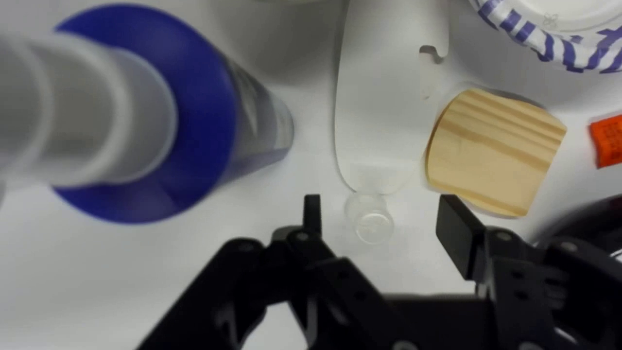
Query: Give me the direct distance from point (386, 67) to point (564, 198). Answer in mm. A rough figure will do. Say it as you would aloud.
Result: one hundred thirty-five millimetres
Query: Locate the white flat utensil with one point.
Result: (389, 107)
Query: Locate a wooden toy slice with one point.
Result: (496, 153)
